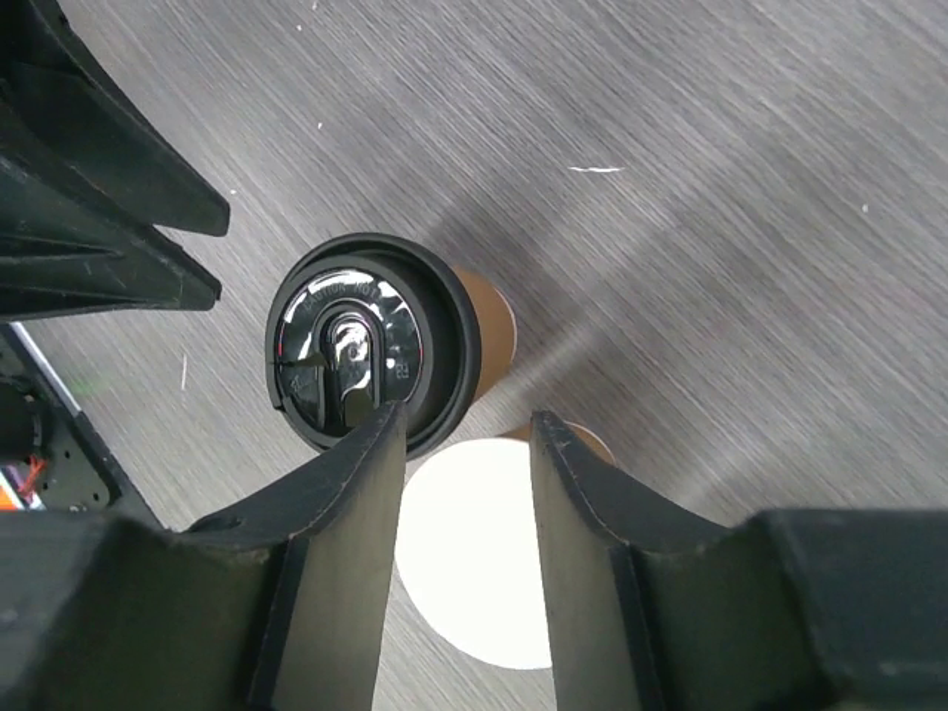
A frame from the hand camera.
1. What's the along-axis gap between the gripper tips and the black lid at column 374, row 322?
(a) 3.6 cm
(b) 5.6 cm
(b)
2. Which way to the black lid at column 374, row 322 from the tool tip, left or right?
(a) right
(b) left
(b)
